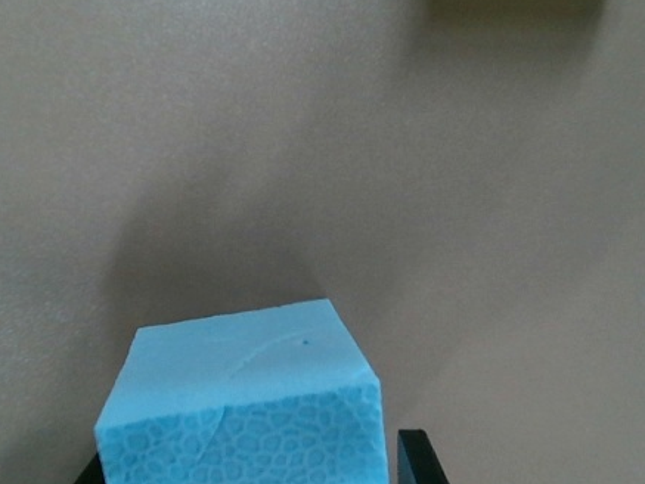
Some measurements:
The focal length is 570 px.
Depth difference? point (533, 335) vs. point (251, 394). No need to be exact. Answer in a sentence.
Along the optical axis, point (533, 335) is offset behind point (251, 394) by 7 cm.
Does point (532, 393) appear closer to the camera than point (30, 258) in this picture? Return a boolean.
false
From this vantage point, how far off is point (354, 226)? No need to be exact. Answer in a sentence.
The estimated depth of point (354, 226) from the camera is 18 cm.
Give me the depth of point (359, 287). No need to be exact. Answer in a sentence.
The z-distance from the camera to point (359, 287) is 18 cm.
I want to know how far point (14, 136) is from the camera. No need to be exact. Answer in a sentence.
In camera coordinates, point (14, 136) has a depth of 15 cm.
Please estimate how far point (532, 393) lies from point (251, 394). No need to be exact. Answer in a sentence.
From point (532, 393) to point (251, 394) it is 12 cm.
How far is point (30, 258) located from point (359, 287)? No need to be exact. Answer in a sentence.
The distance of point (30, 258) from point (359, 287) is about 10 cm.
Distance, point (533, 335) to point (354, 226)? No need to be exact. Answer in a sentence.
The direct distance between point (533, 335) and point (354, 226) works out to 7 cm.
